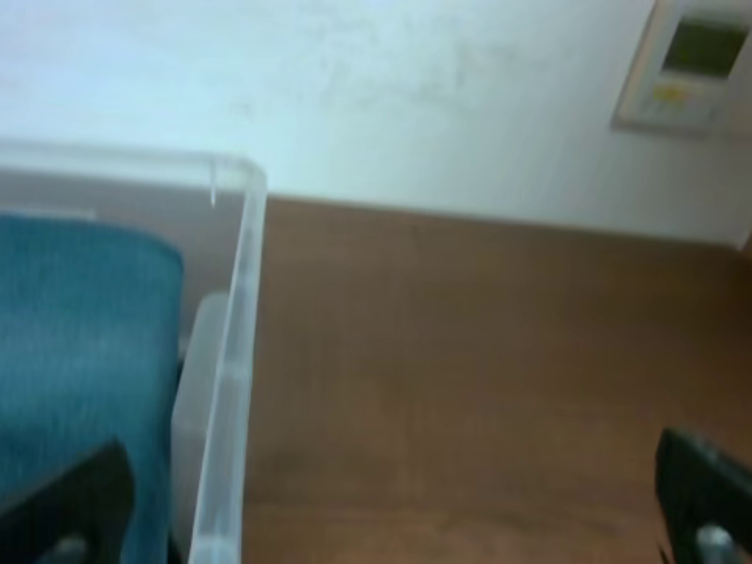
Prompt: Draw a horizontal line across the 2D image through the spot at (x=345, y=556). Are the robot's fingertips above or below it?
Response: above

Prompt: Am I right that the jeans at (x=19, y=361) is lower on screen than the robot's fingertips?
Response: no

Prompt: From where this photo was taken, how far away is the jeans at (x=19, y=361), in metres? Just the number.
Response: 0.188

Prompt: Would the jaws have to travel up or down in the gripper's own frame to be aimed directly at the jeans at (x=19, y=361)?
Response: down

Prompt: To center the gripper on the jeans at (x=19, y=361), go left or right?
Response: left

